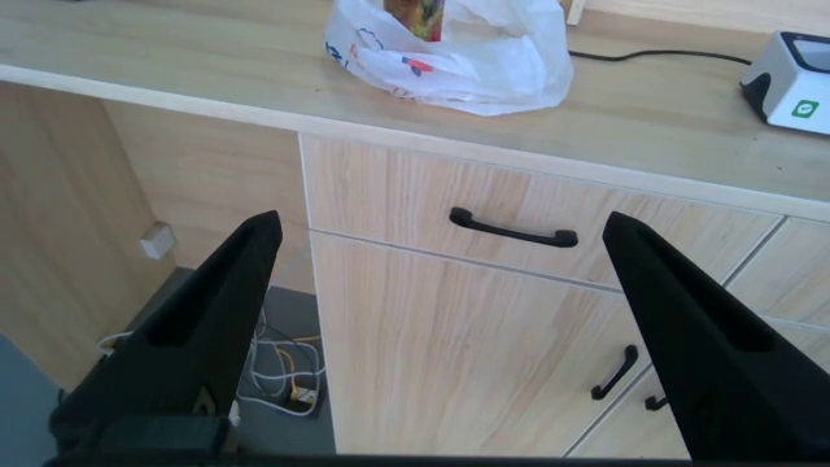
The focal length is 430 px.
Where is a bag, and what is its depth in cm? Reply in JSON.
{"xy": [497, 69], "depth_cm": 34.8}
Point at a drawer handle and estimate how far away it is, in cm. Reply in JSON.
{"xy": [563, 239], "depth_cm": 42.3}
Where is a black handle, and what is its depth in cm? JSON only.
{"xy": [601, 391], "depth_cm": 58.6}
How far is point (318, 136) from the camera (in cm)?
41.1
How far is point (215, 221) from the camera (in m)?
1.219
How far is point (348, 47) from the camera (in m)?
0.426
